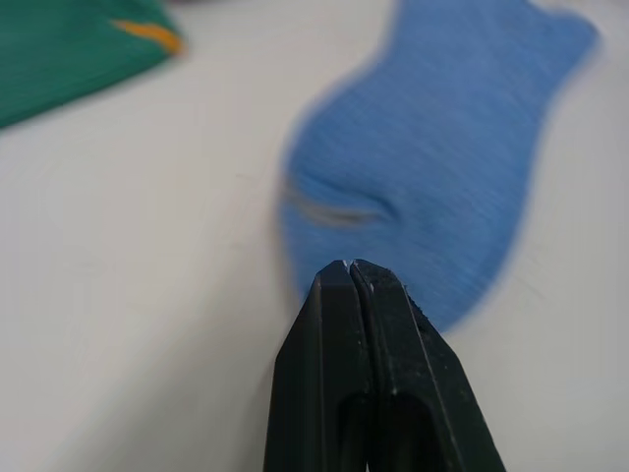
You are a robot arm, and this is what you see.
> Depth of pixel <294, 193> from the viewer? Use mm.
124
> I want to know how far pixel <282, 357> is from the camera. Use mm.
64
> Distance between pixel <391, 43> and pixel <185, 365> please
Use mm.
155
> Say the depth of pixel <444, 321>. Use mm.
102
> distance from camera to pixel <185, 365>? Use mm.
97
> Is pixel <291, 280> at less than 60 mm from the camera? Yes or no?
no
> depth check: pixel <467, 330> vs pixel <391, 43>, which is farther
pixel <391, 43>
